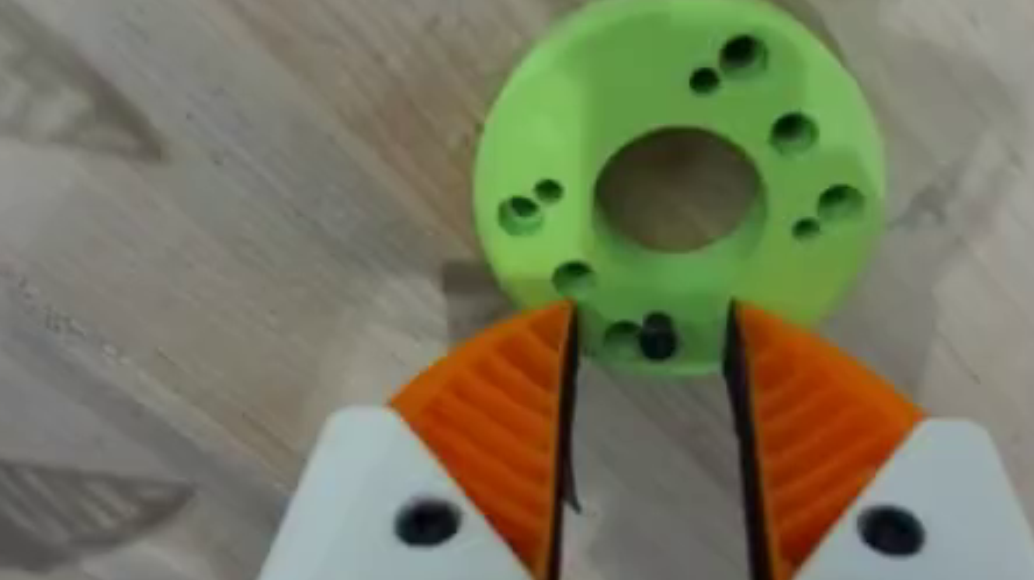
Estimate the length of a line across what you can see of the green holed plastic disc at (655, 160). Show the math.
Physical span: about 8.6 cm
Opposite edges: (523, 64), (841, 295)
Span in pixels = sqrt((841 - 523)^2 + (295 - 64)^2) = 393 px
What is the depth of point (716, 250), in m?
0.204
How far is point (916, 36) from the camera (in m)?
0.184
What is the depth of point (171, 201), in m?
0.201
